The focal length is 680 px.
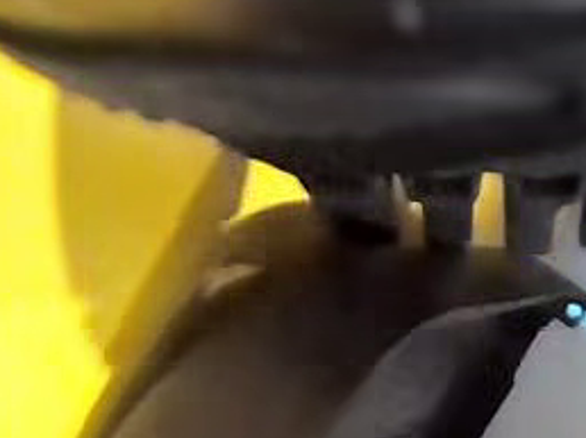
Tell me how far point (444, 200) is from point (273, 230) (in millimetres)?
37

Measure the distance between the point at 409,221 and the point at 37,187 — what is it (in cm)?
6.6

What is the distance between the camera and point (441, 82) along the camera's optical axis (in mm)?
52

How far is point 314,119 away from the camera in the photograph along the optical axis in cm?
6.3

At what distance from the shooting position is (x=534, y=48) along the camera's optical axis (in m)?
0.047

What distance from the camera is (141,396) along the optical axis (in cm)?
13.1

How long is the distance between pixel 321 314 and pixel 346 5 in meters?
0.086

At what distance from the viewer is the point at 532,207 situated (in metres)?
0.111

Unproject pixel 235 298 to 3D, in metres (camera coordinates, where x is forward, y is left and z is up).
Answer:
(0.132, 0.010, -0.015)

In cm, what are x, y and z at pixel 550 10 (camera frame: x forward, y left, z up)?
(4.5, -1.7, 1.4)

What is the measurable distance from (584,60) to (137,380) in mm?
106

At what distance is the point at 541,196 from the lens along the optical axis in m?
0.105

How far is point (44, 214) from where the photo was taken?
0.107 metres

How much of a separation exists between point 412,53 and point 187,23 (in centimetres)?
1.6

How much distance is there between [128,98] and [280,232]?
74 mm

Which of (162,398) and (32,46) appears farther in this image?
(162,398)

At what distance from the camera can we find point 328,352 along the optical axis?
0.404 feet

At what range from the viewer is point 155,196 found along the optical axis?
4.86 inches

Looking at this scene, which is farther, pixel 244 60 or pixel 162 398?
pixel 162 398

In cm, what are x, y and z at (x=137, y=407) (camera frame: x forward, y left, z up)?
(12.8, 2.7, -3.4)
